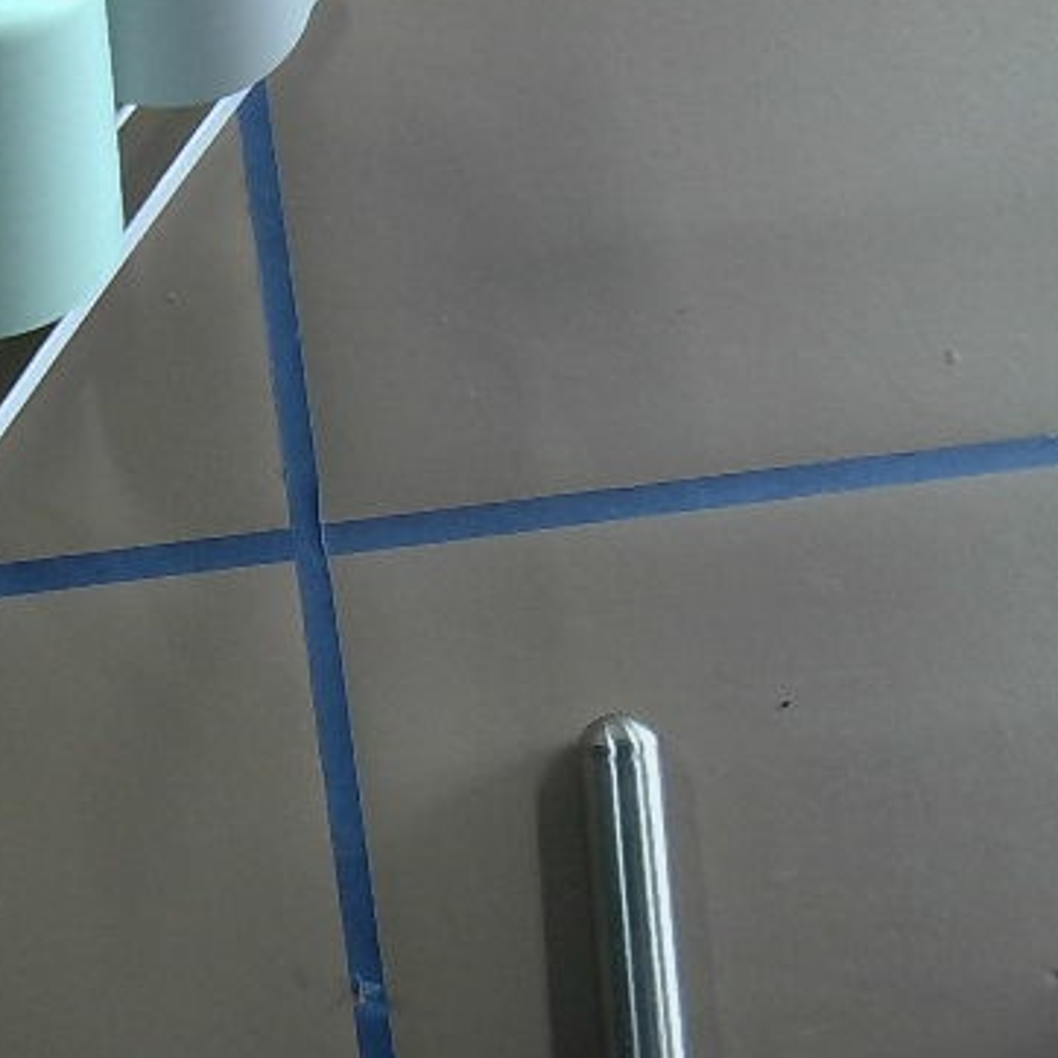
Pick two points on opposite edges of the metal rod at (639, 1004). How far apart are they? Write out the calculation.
Real span ≈ 2.1 cm
Edge pixels: (606, 1008), (682, 1001)
Span in pixels = sqrt((682 - 606)^2 + (1008 - 1001)^2) = 76 px
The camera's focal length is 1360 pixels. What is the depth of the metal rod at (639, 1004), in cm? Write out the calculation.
Depth = focal length * real span / span in pixels = 1360 * 2.1 / 76 = 37.6 cm
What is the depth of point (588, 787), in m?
0.39
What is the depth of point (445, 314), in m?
0.41
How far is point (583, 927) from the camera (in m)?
0.40
